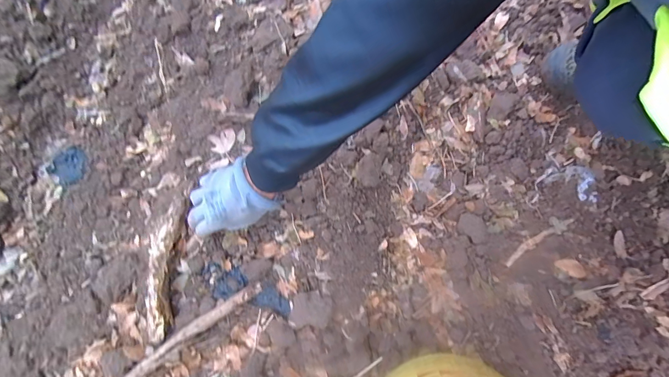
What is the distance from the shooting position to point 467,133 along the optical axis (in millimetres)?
584

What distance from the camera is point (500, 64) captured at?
602 millimetres

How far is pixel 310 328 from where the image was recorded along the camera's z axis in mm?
523

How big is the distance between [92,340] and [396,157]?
52.5 cm

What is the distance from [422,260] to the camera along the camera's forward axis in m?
0.572

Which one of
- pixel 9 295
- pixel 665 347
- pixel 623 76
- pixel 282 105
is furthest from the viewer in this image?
pixel 9 295

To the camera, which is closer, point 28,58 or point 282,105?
point 282,105

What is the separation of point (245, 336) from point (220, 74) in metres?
0.413

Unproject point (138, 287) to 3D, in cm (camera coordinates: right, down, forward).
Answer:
(-28.9, 14.6, 52.5)

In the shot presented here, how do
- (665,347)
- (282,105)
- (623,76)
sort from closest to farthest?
(623,76)
(282,105)
(665,347)

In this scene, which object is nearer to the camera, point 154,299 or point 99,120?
point 154,299

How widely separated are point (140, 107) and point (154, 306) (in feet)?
1.079

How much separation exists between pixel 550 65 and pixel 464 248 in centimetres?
30.6

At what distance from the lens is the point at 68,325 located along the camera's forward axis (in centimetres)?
50.9

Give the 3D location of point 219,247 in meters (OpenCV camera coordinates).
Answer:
(-0.176, 0.090, 0.544)

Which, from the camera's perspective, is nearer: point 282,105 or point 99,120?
point 282,105

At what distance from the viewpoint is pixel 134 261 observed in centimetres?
51.8

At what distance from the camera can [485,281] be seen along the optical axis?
54.3cm

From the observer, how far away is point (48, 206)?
60.6 centimetres

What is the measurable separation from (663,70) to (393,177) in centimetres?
37.4

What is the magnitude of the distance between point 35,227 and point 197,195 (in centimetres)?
33.5

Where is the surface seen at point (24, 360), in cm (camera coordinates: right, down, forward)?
(-43.1, 24.0, 49.5)

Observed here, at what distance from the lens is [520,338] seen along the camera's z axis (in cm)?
51.5
